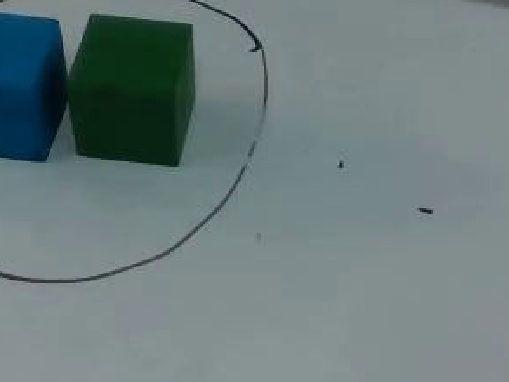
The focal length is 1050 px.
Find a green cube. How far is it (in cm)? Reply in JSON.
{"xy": [132, 63], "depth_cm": 47.8}
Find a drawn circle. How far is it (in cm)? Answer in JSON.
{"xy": [257, 49], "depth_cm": 56.2}
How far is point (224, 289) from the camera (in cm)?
45.8
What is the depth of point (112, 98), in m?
0.474
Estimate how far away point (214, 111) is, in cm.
53.1
